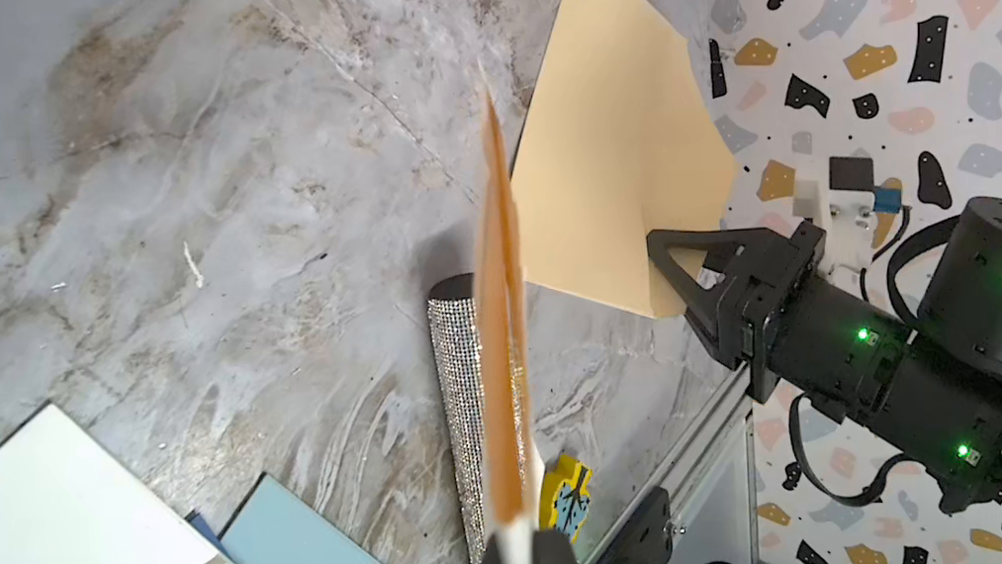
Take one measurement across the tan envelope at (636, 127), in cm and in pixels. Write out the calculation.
Physical size ≈ 21.6 cm
Edge pixels: (587, 297), (667, 22)
Size in pixels = √((667 − 587)² + (297 − 22)²) = 286 px
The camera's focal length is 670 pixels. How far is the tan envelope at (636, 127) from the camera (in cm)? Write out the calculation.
Depth = focal length × physical size / size in pixels = 670 × 21.6 / 286 = 50.6 cm
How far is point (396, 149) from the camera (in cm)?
32.9
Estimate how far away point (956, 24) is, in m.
0.543
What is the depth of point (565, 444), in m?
0.462
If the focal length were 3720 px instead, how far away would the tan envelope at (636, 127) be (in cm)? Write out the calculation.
Depth = focal length × physical size / size in pixels = 3720 × 21.6 / 286 = 281.0 cm
